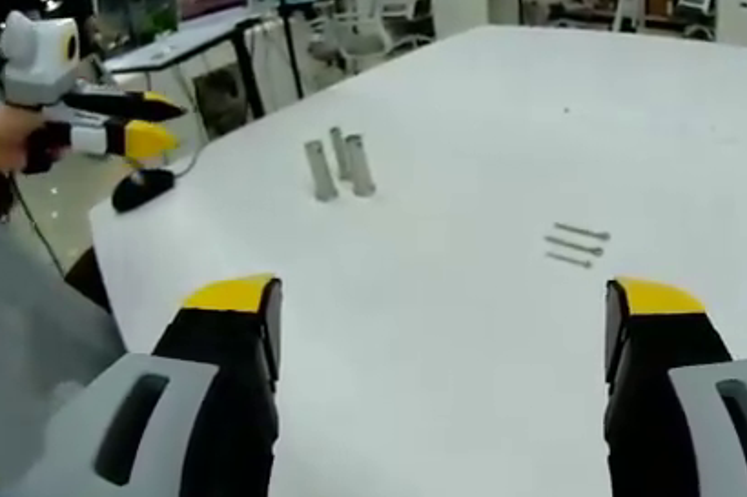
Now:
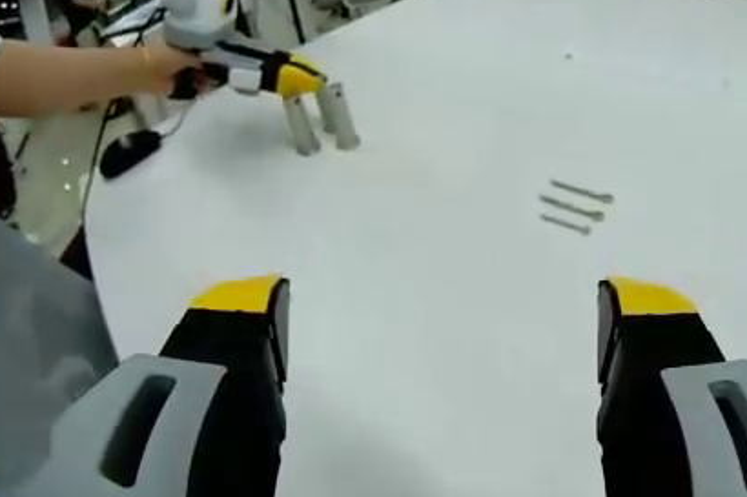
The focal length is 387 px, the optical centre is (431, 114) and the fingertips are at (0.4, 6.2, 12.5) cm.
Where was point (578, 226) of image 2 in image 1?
[580, 261]
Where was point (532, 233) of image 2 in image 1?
[537, 271]
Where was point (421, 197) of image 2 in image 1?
[435, 239]
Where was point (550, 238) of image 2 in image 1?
[553, 274]
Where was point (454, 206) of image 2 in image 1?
[466, 247]
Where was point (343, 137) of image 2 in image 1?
[360, 184]
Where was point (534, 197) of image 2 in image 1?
[539, 238]
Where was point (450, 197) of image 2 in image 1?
[463, 239]
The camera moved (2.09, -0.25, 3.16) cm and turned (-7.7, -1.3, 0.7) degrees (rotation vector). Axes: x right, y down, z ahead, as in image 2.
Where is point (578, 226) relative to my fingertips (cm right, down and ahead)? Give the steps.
Same point in image 1: (580, 261)
Lens distortion: too large to triangulate
Depth ≈ 25.1 cm
Right of the camera ≈ 10.3 cm
Down from the camera ≈ 7.9 cm
From the fingertips = (right, down, depth) - fingertips = (10.3, 7.9, 25.1) - (0.4, 6.2, 12.5) = (9.9, 1.7, 12.6) cm
Is that point where the fingertips would close? no
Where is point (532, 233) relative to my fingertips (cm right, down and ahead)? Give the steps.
Same point in image 1: (537, 271)
Lens distortion: too large to triangulate
Depth ≈ 25.3 cm
Right of the camera ≈ 7.0 cm
Down from the camera ≈ 8.3 cm
From the fingertips = (right, down, depth) - fingertips = (7.0, 8.3, 25.3) - (0.4, 6.2, 12.5) = (6.6, 2.1, 12.8) cm
Is that point where the fingertips would close? no
